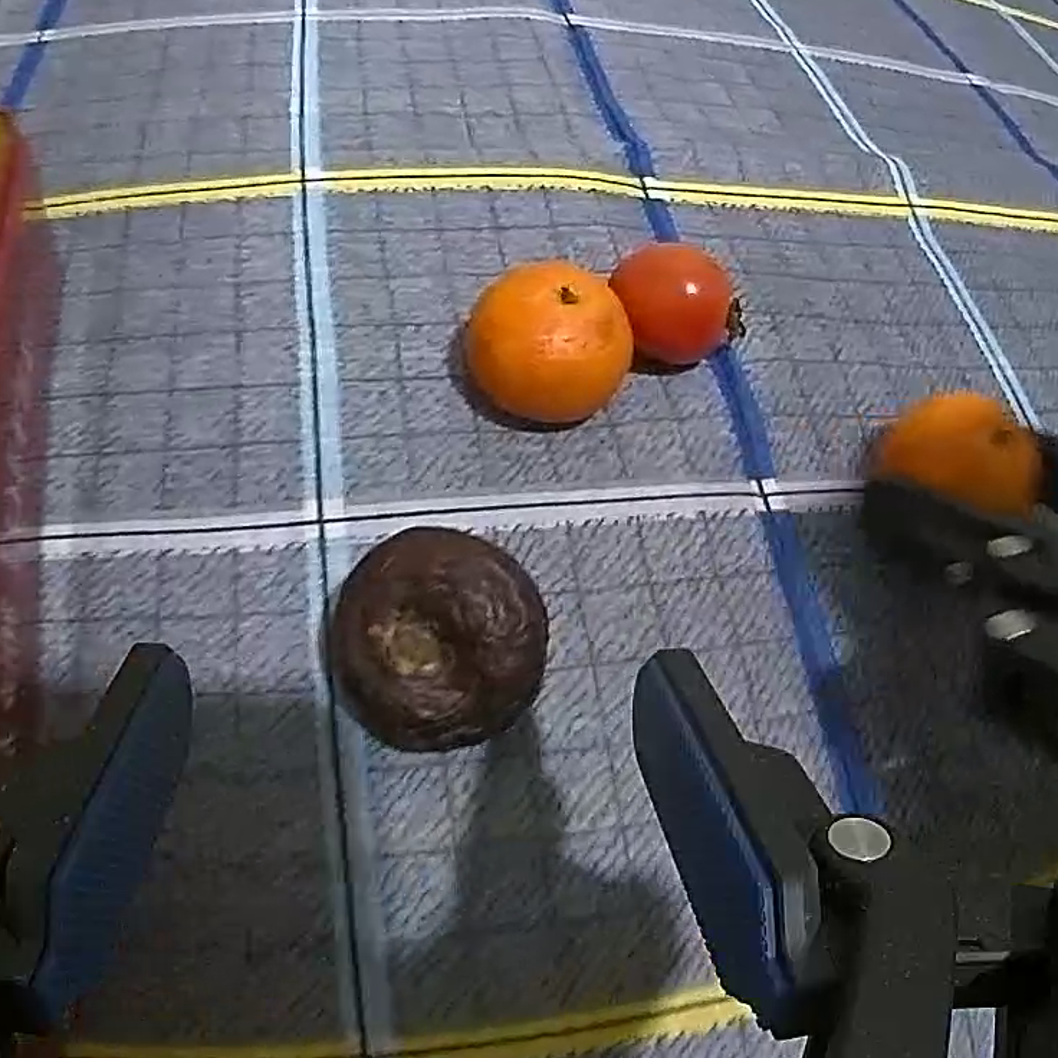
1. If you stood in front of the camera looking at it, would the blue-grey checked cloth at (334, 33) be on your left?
No
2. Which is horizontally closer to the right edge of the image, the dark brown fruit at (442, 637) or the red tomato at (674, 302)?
The red tomato
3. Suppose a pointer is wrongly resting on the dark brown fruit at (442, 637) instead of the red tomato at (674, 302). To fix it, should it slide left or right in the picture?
Right
